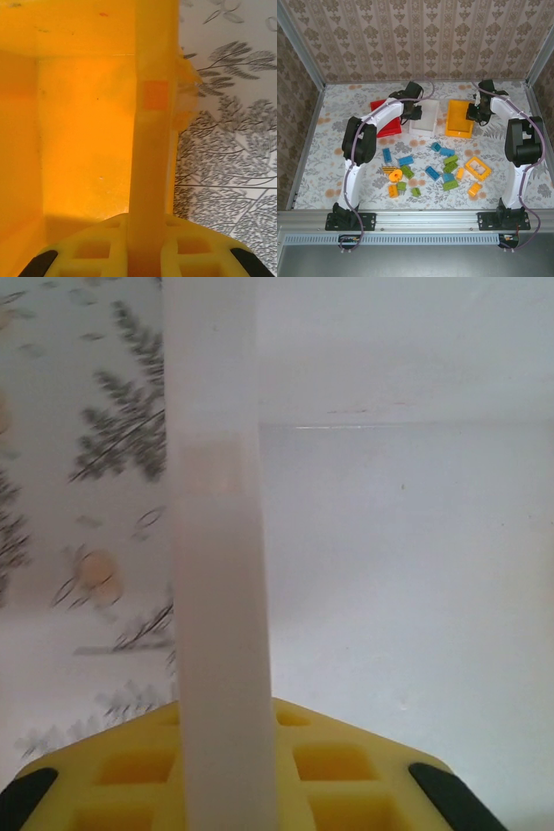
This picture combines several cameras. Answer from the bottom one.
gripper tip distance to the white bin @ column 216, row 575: 0.050 m
